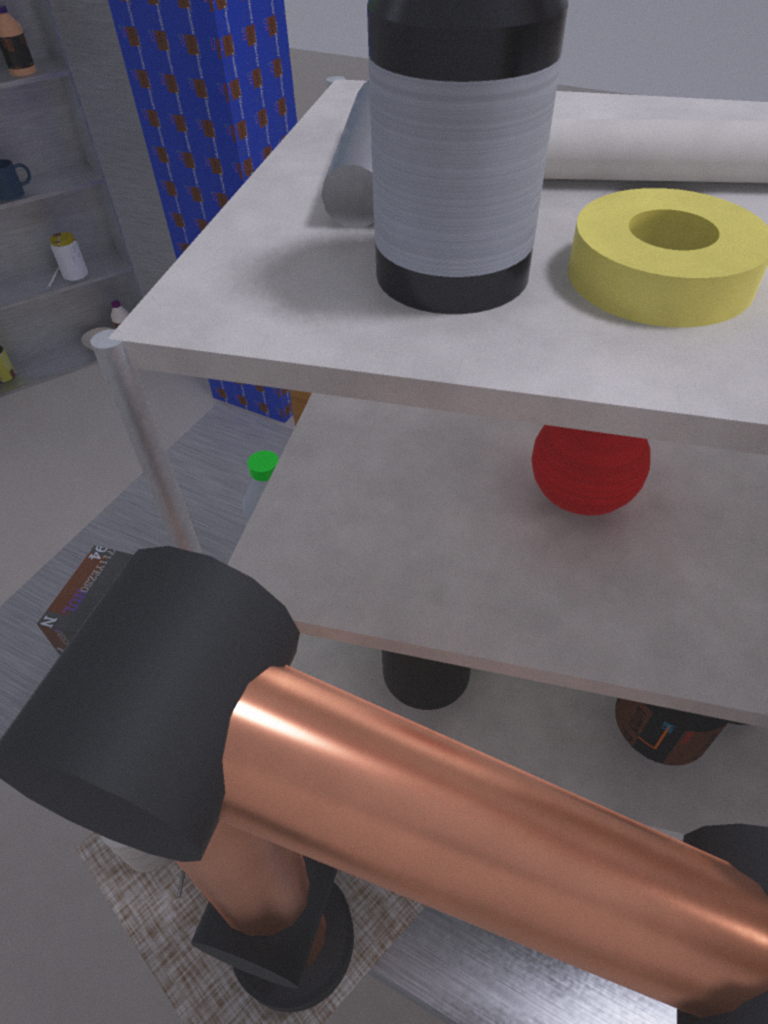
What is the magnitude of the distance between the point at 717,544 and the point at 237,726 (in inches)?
11.62

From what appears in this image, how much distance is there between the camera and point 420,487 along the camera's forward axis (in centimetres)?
42.5

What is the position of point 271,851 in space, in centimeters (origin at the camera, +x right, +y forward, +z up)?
(-5.4, 33.1, -16.4)

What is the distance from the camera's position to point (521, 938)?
24.1cm

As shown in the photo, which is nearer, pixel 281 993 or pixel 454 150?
pixel 454 150

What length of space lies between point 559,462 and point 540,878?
21.0 cm

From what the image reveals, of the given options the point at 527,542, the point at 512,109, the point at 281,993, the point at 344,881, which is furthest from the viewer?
the point at 344,881

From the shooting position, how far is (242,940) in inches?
16.23

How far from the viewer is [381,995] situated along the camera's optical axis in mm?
1181

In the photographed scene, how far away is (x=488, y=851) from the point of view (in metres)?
0.231

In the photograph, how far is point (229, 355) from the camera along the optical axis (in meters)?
0.238

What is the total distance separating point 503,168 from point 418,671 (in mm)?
330

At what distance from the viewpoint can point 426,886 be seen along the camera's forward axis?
0.231 metres

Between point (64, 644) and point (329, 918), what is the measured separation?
32.3 centimetres

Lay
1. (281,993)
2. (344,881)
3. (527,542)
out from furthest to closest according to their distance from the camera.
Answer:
(344,881) > (281,993) > (527,542)

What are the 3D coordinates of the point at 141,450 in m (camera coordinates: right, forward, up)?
(-0.099, 0.279, 0.025)

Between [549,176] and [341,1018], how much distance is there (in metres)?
1.327

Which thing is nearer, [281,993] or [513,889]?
[513,889]

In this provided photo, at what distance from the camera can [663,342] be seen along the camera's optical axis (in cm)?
23.7

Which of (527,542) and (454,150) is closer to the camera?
(454,150)

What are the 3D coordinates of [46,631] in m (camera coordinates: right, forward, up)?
(-0.295, 0.599, -0.104)

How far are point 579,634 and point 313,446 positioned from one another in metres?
0.207

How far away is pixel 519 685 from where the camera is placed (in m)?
0.517
